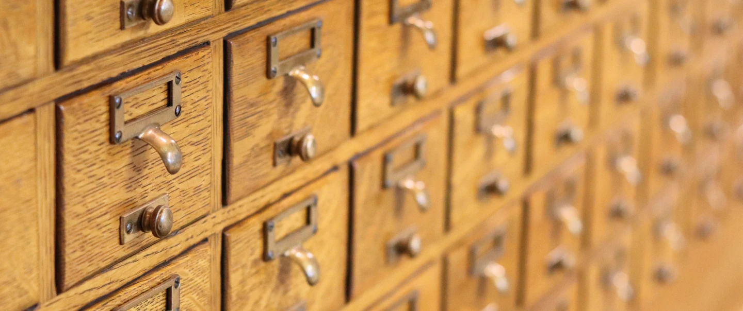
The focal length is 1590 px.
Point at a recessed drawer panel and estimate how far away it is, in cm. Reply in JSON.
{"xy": [134, 162], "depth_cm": 105.6}
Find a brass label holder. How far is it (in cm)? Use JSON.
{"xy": [148, 119], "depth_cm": 104.8}
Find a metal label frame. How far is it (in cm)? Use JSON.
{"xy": [295, 235], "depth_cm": 123.9}
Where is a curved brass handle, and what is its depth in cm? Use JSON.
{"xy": [163, 147], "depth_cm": 103.5}
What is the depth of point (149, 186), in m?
1.075
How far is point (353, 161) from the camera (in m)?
1.304
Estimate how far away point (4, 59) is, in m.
0.940
